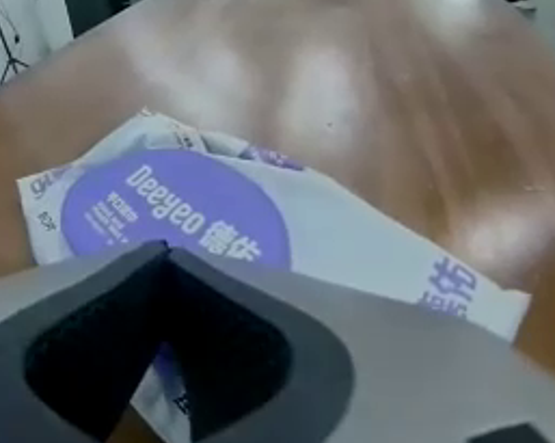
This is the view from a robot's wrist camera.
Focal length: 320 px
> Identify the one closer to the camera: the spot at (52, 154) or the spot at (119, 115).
Of the spot at (52, 154) and the spot at (119, 115), the lower depth value goes to the spot at (52, 154).
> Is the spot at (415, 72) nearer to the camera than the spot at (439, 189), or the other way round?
Of the spot at (439, 189) and the spot at (415, 72), the shallower in depth is the spot at (439, 189).
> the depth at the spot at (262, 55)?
The depth at the spot at (262, 55) is 31.0 cm.
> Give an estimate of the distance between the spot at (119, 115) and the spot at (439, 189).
The segment joining the spot at (119, 115) and the spot at (439, 189) has a length of 23.8 cm.
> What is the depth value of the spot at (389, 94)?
The distance between the lens and the spot at (389, 94) is 25.3 cm.
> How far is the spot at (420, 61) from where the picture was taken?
From the lens, the spot at (420, 61) is about 28.2 cm away.
